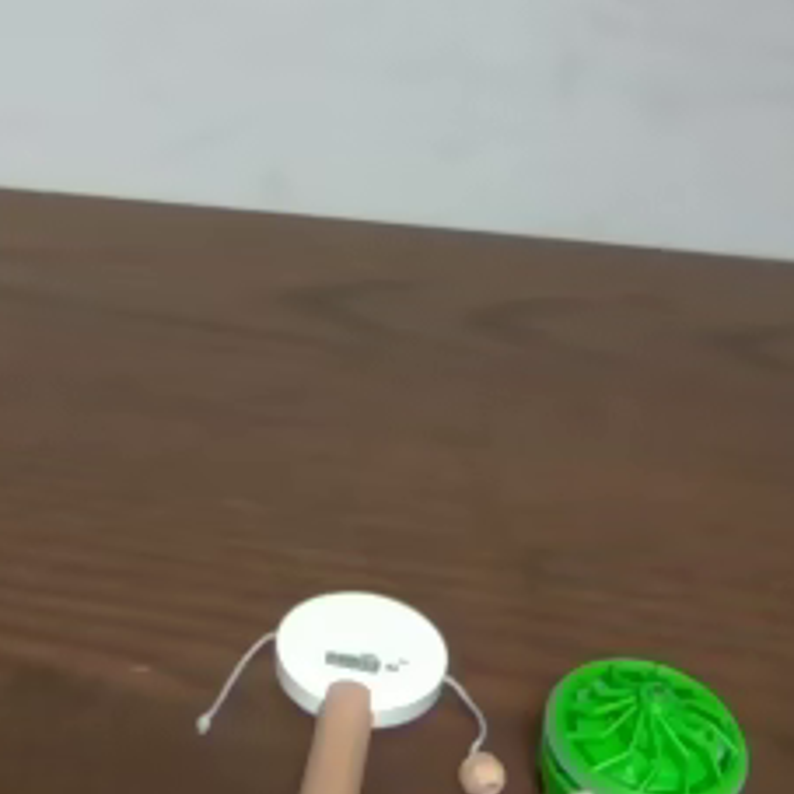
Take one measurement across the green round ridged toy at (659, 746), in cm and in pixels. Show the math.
Actual size ≈ 5.2 cm
Edge pixels: (543, 746), (743, 746)
Apparent size = 743 − 543 = 200 px
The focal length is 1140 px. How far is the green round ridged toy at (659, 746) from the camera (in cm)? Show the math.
Depth = focal length × actual size / apparent size = 1140 × 5.2 / 200 = 29.6 cm
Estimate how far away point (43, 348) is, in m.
0.483
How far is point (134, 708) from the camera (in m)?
0.318
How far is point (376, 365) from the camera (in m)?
0.490
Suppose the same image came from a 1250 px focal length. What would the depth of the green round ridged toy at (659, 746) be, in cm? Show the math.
Depth = focal length × actual size / apparent size = 1250 × 5.2 / 200 = 32.5 cm
